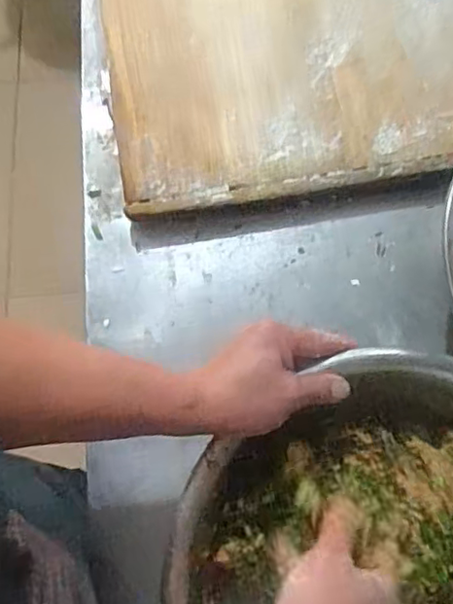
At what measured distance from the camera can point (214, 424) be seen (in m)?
0.441

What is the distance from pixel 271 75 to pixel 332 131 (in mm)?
101

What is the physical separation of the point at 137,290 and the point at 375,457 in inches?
11.19

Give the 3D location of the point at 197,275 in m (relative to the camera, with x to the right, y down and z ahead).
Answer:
(-0.028, -0.031, 0.627)

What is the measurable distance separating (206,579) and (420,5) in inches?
25.64

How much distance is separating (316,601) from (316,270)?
333 mm

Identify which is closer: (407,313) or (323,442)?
(323,442)

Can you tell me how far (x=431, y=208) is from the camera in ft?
2.050

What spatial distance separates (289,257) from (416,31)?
0.318 meters

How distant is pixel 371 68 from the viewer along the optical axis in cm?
65.0

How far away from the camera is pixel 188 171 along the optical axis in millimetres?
600

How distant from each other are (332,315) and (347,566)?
0.272 meters

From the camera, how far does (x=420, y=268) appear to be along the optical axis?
0.623 meters

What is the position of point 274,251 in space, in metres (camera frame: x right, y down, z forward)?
(0.053, -0.057, 0.631)

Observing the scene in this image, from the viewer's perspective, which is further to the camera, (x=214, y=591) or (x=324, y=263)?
(x=324, y=263)

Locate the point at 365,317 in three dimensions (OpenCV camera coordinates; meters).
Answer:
(0.147, 0.013, 0.618)

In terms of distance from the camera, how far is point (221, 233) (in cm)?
63.8

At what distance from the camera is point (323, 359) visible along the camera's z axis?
0.494m

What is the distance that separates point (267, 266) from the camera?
2.061 ft

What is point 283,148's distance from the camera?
619mm
